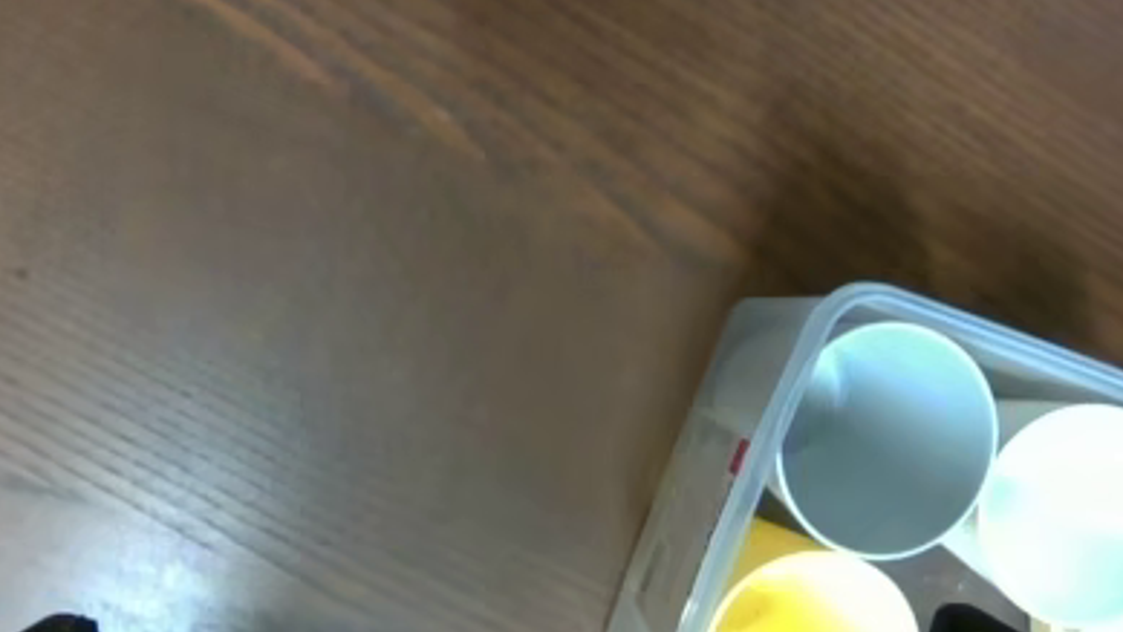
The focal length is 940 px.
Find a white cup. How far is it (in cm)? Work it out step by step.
Location: (1078, 532)
Endpoints: (1040, 617), (1121, 407)
Apparent size = √((1121 - 1040)² + (617 - 407)²) = 225 px
True size ≈ 7.6 cm
Distance from the camera = focal length · true size / apparent size = 940 · 7.6 / 225 = 31.8 cm
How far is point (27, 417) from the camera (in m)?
0.350
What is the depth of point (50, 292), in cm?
34.6
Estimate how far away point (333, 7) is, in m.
0.350
